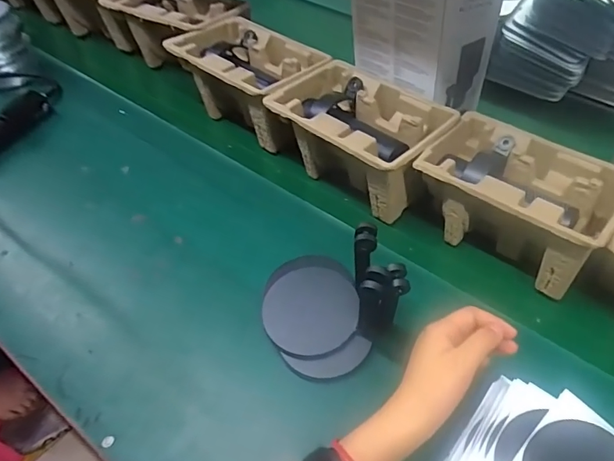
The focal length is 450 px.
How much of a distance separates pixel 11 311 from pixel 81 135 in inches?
12.80

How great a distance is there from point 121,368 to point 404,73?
50.0 centimetres

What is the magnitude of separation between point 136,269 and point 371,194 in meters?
0.293

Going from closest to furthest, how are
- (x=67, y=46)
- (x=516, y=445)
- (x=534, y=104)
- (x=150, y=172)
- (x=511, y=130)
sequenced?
1. (x=516, y=445)
2. (x=511, y=130)
3. (x=150, y=172)
4. (x=534, y=104)
5. (x=67, y=46)

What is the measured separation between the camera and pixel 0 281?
0.575m

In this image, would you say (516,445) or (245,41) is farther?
(245,41)

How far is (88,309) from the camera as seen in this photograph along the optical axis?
54.2 cm

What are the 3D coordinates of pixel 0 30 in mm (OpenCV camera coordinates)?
(-491, -326, 858)

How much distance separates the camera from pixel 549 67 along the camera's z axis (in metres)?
0.704

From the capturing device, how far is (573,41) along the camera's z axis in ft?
2.184

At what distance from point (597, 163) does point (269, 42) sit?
52.3 cm

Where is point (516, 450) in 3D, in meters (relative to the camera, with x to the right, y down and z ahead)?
(0.168, 0.177, 0.328)

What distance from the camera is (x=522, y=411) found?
0.346 m

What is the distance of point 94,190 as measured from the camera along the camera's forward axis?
67.3 cm

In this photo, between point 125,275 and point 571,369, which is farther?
point 125,275

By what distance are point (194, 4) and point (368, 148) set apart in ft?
1.765

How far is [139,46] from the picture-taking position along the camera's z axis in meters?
0.887

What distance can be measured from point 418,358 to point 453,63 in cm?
42.5

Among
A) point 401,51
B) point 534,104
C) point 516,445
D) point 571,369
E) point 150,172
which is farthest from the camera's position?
point 534,104

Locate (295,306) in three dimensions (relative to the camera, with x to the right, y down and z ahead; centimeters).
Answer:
(-0.9, 7.9, 47.0)

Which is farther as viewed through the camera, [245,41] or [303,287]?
[245,41]

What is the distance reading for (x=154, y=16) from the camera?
799 millimetres

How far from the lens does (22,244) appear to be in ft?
2.059
